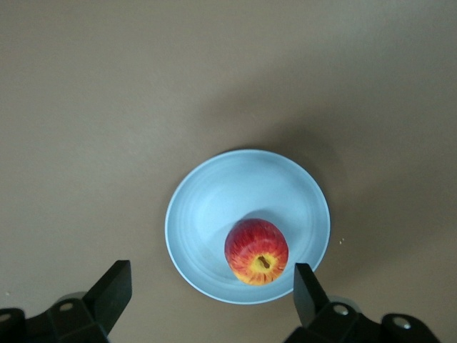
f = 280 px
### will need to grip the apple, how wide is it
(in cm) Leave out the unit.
6.8

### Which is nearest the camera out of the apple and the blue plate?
apple

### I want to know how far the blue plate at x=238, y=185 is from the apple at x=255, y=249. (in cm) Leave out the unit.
8.3

